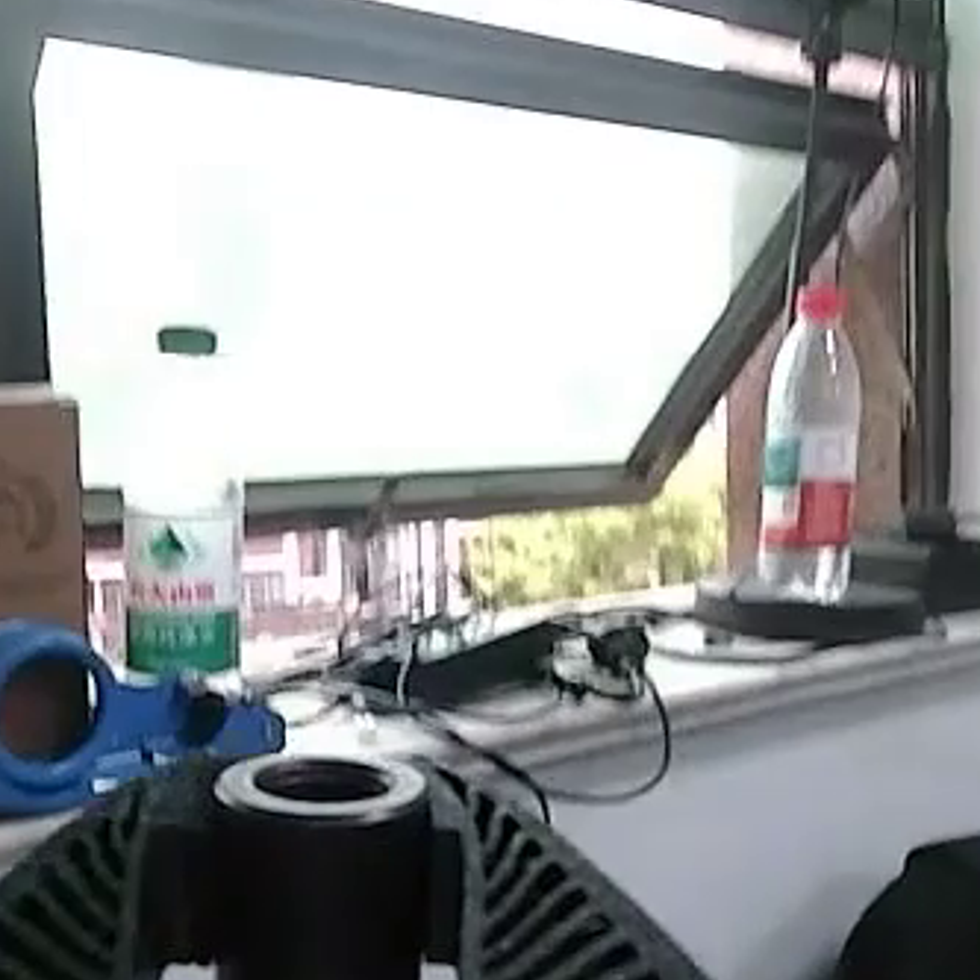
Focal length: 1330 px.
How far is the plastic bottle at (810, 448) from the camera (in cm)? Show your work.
Actual size ~ 20.5 cm
Endpoints: (802, 595), (821, 284)
Apparent size = sqrt((821 - 802)**2 + (595 - 284)**2) = 312 px
Distance from the camera = focal length * actual size / apparent size = 1330 * 20.5 / 312 = 87.4 cm
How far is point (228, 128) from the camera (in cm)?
90.3
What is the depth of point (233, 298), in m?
0.943
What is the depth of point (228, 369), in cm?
96.1
